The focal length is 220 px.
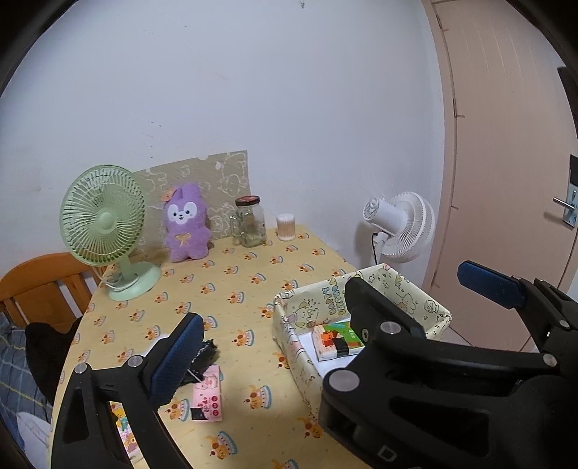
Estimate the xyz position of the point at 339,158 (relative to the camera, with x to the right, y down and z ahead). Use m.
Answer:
(0.177, -0.352, 0.766)

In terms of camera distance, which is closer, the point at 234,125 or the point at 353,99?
the point at 234,125

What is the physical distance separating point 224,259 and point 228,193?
0.738 feet

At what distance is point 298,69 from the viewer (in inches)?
22.13

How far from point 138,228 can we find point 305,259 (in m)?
0.418

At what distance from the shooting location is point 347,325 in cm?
31.5

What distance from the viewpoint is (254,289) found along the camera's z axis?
46.9cm

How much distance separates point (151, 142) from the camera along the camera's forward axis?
1.668ft

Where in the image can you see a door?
(506, 162)

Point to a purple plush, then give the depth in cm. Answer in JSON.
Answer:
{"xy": [186, 224], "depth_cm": 56.5}

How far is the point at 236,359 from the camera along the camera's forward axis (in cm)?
30.8

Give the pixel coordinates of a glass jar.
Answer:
(249, 222)

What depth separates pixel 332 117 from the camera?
0.686 meters

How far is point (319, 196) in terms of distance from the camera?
0.803 m

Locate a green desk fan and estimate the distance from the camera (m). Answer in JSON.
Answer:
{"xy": [105, 224], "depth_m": 0.320}

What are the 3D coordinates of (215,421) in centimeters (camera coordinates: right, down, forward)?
(-9.6, 21.6, 21.1)

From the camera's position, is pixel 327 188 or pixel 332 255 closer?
pixel 332 255

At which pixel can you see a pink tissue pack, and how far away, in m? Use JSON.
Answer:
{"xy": [208, 395], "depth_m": 0.238}

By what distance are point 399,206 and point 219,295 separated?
72.3cm

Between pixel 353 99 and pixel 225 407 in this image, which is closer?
pixel 225 407

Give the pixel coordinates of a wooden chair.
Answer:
(40, 285)

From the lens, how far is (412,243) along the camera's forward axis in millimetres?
698

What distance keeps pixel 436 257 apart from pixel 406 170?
0.592 meters
